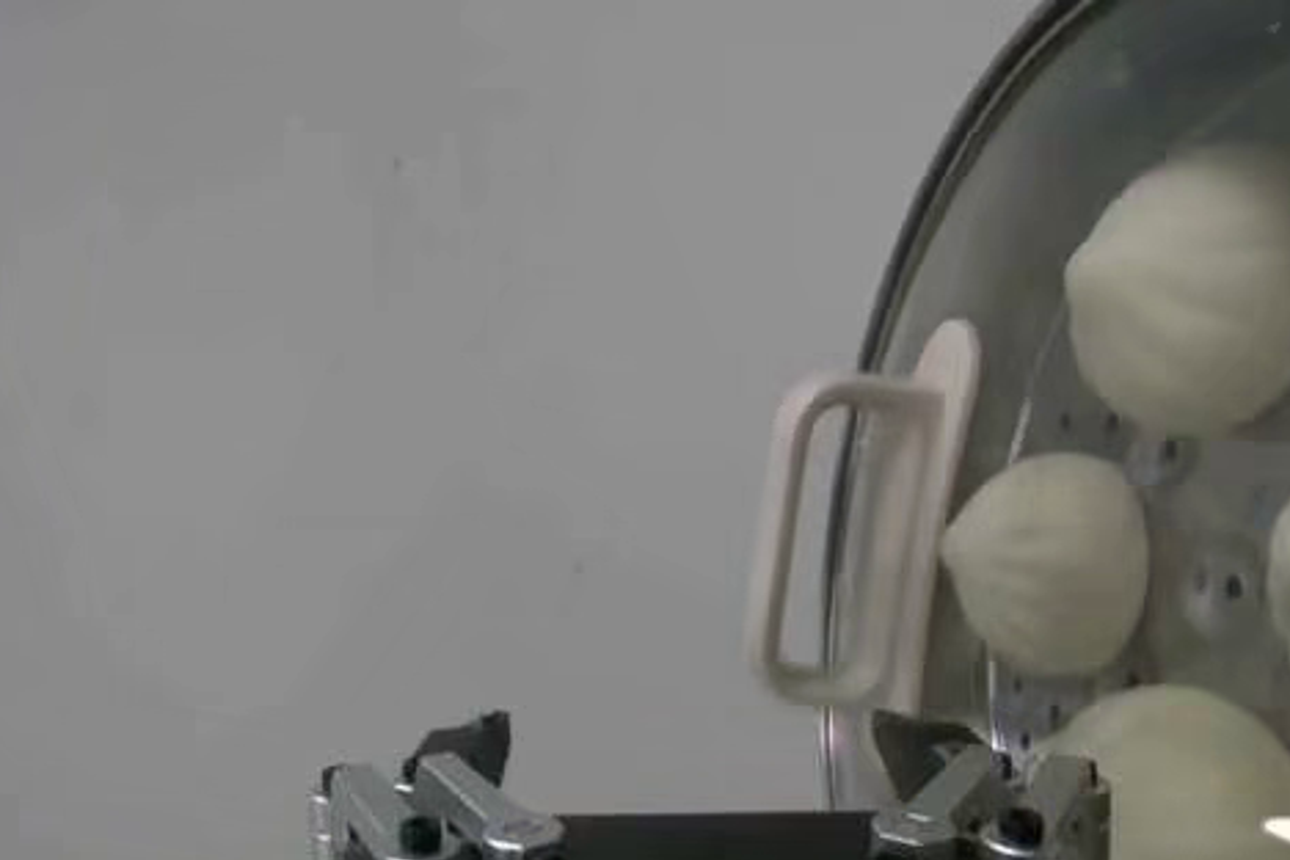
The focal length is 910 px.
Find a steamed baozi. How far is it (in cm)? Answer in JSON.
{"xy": [1203, 274], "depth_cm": 21.0}
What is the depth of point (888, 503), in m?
0.345
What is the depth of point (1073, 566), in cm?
27.7
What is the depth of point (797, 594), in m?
0.559
